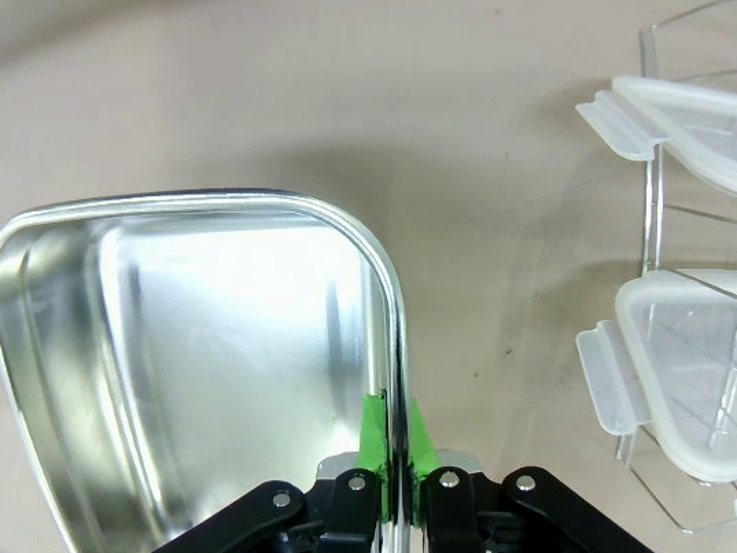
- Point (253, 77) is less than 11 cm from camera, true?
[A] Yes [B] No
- B
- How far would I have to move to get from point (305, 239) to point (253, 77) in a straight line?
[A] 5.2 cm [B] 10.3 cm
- B
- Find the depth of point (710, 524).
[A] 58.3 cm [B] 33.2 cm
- B
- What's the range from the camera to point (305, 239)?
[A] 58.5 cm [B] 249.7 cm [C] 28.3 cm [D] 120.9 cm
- C
